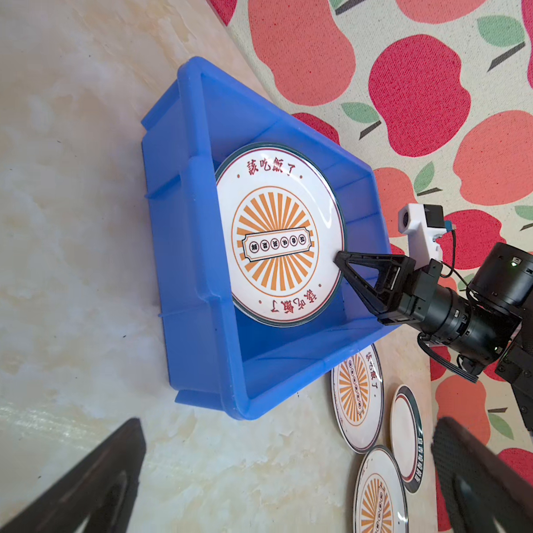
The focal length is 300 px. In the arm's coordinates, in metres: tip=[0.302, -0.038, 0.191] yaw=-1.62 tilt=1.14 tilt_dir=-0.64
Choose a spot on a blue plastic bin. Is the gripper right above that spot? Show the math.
Blue plastic bin: at (239, 363)
Spot straight below the gripper: (75, 413)
Error right in the image ~ 0.054 m
Error up in the image ~ 0.028 m
Image right, in the arm's axes = (cos(yaw), sin(yaw)) = (cos(-1.62), sin(-1.62)) = (-0.049, -0.999)
Image up, in the arm's axes = (-sin(yaw), cos(yaw)) = (0.999, -0.049)
Move = error right * image right + error up * image up = 0.054 * (-0.049, -0.999) + 0.028 * (0.999, -0.049) = (0.025, -0.055) m
Goal = tip + move = (0.302, -0.038) + (0.025, -0.055) = (0.327, -0.093) m
Distance to move = sqrt(0.025**2 + (-0.055)**2) = 0.060 m
Lined up (within 0.02 m)? 0.060 >= 0.02, so no
